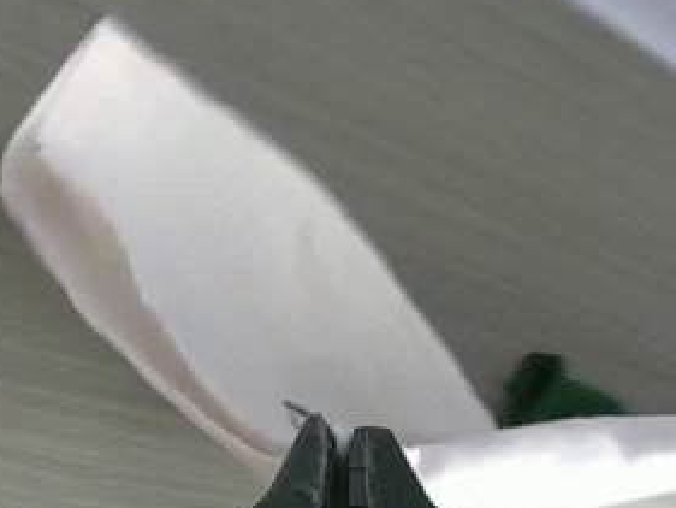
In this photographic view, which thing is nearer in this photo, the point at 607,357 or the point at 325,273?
the point at 325,273

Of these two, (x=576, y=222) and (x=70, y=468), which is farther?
(x=576, y=222)

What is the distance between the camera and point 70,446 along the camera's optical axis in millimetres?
478

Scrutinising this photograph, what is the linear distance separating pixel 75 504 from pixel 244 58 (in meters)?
0.27

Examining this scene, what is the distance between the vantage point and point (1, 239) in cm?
47.9

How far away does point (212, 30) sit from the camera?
1.856 feet

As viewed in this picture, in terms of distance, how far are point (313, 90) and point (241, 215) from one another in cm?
10.0

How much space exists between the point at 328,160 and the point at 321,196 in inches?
1.03

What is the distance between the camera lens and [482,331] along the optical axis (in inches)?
25.02

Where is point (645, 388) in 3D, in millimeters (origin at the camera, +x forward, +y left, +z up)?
(712, -237, -104)

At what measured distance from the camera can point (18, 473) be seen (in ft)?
1.52

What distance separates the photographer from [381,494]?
10.4 cm

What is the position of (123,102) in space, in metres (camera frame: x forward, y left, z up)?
(0.521, 0.115, 0.081)

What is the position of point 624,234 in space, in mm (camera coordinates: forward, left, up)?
(729, -223, 14)

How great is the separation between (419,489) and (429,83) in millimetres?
562

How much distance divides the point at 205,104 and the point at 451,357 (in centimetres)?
22.0

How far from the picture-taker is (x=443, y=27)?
2.182 ft

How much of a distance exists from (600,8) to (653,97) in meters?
0.09

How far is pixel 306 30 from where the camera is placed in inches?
23.71

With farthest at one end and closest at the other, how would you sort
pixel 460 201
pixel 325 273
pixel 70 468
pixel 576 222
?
pixel 576 222 > pixel 460 201 > pixel 325 273 > pixel 70 468

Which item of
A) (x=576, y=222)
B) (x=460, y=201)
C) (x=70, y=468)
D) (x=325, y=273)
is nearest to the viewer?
(x=70, y=468)

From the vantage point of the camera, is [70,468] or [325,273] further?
[325,273]

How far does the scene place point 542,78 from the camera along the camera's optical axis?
70.9 cm
